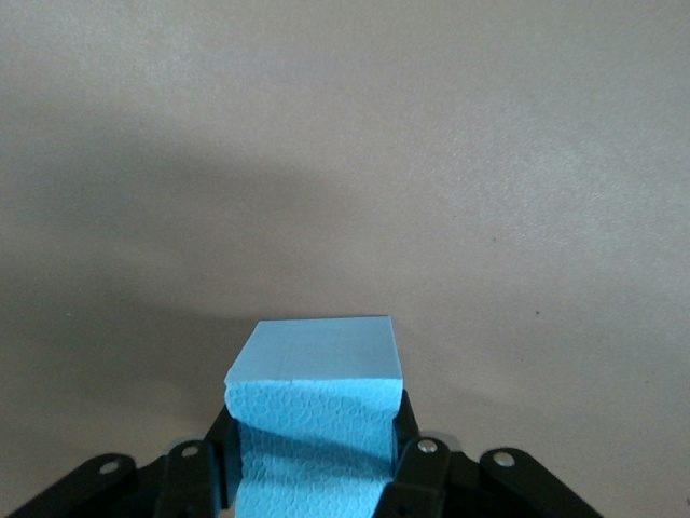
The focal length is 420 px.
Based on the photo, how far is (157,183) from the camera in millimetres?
177

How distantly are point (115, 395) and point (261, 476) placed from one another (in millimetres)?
100

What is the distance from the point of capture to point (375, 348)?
15.4cm

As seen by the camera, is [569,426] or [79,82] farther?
[569,426]

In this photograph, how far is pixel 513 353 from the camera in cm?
18.8

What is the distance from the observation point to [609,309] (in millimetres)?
184

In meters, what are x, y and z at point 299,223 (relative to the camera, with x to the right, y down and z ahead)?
(-0.021, -0.016, 0.179)

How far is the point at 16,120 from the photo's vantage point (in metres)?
0.172

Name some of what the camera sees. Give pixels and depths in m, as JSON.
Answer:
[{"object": "light sky-blue matte cube", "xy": [315, 416], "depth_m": 0.133}]

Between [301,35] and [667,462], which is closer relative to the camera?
[301,35]

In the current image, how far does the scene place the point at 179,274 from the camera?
0.184 meters

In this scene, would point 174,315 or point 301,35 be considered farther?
point 174,315

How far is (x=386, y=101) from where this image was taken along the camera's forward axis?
170mm

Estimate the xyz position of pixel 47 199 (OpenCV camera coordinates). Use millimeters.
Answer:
(-129, -27, 178)

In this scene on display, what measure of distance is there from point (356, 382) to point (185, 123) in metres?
0.125

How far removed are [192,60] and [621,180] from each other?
18.4cm

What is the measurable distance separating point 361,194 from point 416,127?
3.5cm

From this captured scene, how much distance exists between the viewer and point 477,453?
0.197m
